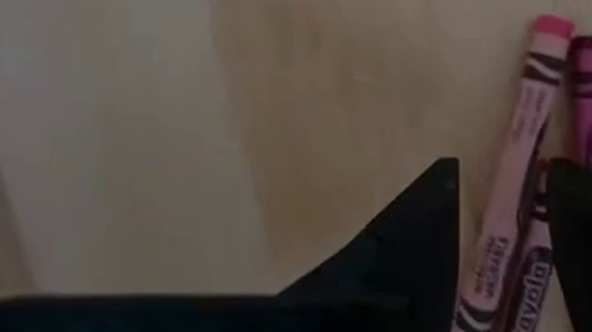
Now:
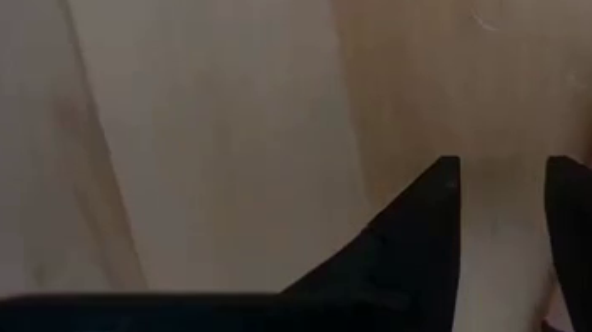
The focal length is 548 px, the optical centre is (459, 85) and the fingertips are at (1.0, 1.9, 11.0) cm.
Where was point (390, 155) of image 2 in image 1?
[287, 204]
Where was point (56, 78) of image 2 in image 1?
out of view
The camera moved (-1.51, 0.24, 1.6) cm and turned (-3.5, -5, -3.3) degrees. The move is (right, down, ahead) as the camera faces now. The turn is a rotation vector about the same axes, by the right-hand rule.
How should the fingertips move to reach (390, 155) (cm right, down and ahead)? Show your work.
Match in image 1: (287, 204)
Lens distortion: small
Corrected for the turn = (287, 204) rotated by (3.5, 5, 3.3) degrees = (334, 159)
Parallax in x = 334 - 390 = -56 px
Pixels from centre = 334 - 459 = -125 px
Depth = (focal length · move right - pixels from centre · move ahead) / parallax = (548 · (-1.51) - (-125) · 1.6) / (-56) = (-827.48 - (-200)) / (-56) = -627.48 / (-56) = 11.2 cm
Right of the camera = (x - centre x) · depth / focal length = (390 - 459) · 11.2 / 548 = -1.4 cm
Down from the camera = (y - centre y) · depth / focal length = (155 - 85) · 11.2 / 548 = 1.4 cm
From the fingertips = (right, down, depth) - fingertips = (-1.4, 1.4, 11.2) - (1.0, 1.9, 11.0) = (-2.4, -0.5, 0.2) cm
Is that point where the fingertips would close? maybe
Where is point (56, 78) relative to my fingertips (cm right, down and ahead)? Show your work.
Match in image 1: out of view, so can't triangulate
Estimated depth ≈ 10.0 cm
Right of the camera = (x - centre x) · depth / focal length = (56 - 459) · 10.0 / 548 = -7.4 cm
Down from the camera = (y - centre y) · depth / focal length = (78 - 85) · 10.0 / 548 = -0.1 cm
From the fingertips = (right, down, depth) - fingertips = (-7.4, -0.1, 10.0) - (1.0, 1.9, 11.0) = (-8.4, -2.0, -1.0) cm
Is that point where the fingertips would close? no
